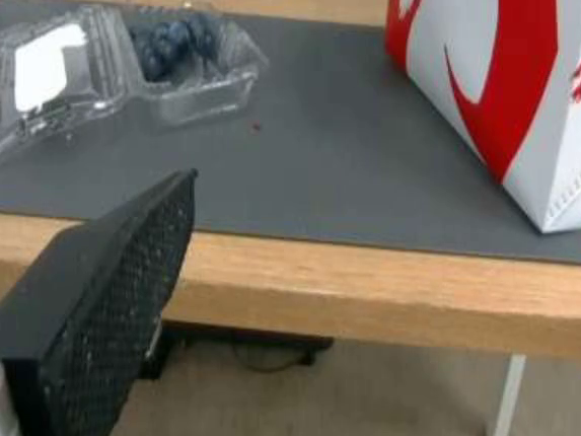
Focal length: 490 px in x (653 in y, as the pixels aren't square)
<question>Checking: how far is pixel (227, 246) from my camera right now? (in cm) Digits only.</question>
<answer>28.8</answer>
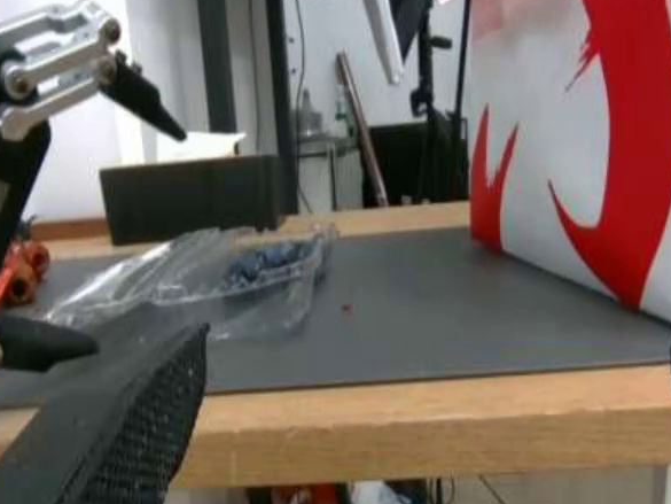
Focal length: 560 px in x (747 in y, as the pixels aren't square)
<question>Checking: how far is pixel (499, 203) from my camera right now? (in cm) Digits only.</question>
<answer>47.2</answer>
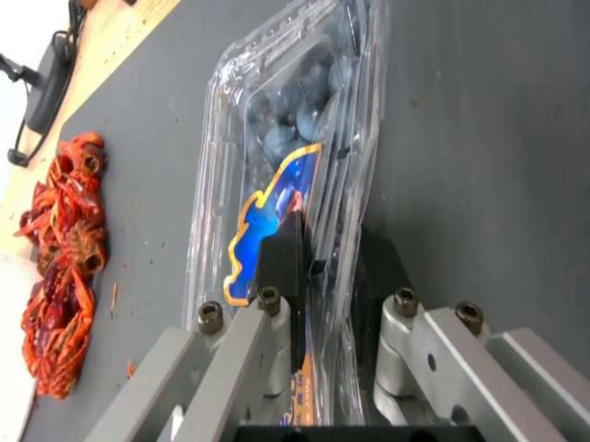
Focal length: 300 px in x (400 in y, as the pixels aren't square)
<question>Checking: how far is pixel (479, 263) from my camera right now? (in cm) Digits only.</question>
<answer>11.2</answer>
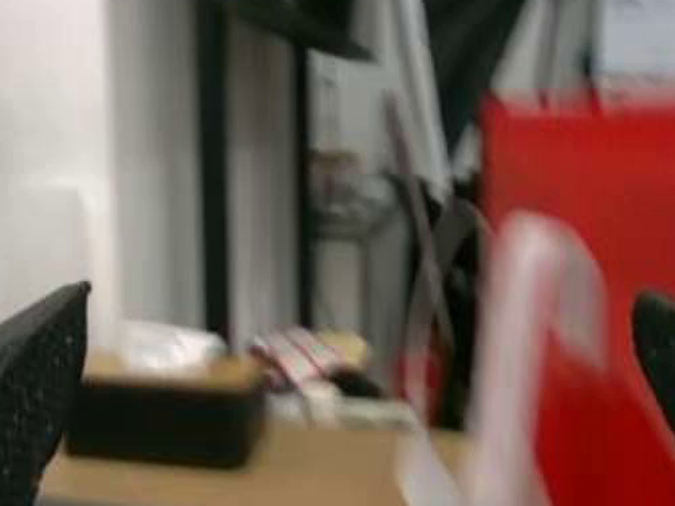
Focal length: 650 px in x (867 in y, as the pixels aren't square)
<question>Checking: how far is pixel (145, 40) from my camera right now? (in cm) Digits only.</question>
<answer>91.5</answer>
